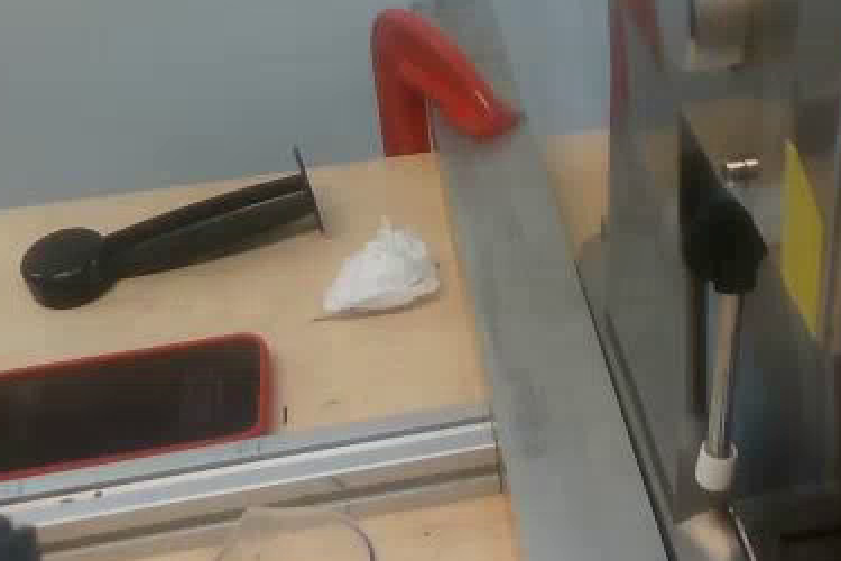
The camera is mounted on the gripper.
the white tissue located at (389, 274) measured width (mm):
47
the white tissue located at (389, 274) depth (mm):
669
